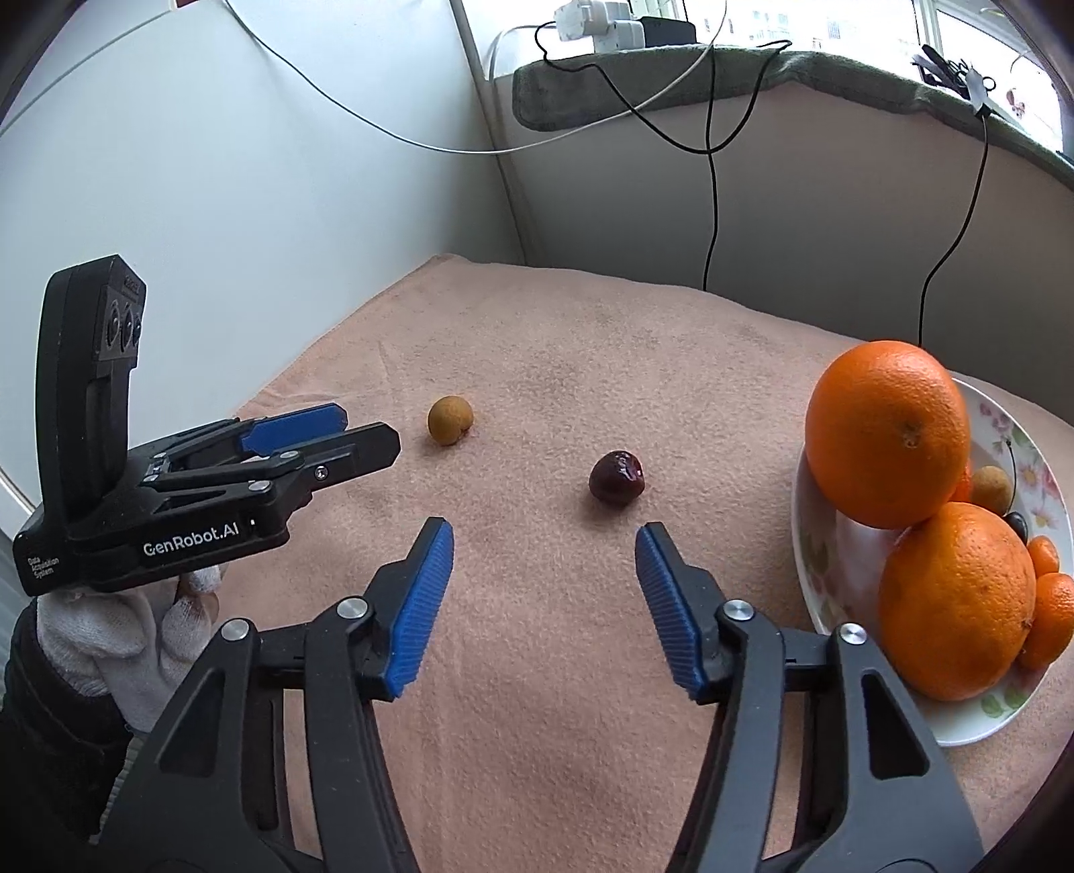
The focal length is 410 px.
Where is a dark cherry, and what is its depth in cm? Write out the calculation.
Position in the image: (617, 480)
Endpoints: (594, 496), (640, 462)
Span in pixels = sqrt((640 - 594)^2 + (496 - 462)^2) = 57 px
Actual span: about 2.5 cm
Distance from the camera = focal length * actual span / span in pixels = 410 * 2.5 / 57 = 18.0 cm
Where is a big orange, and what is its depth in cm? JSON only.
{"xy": [885, 416], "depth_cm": 8.5}
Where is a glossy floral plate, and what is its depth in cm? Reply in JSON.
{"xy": [840, 556], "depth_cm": 12.2}
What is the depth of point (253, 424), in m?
0.17
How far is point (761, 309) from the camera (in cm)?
38.0
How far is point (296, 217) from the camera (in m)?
0.28
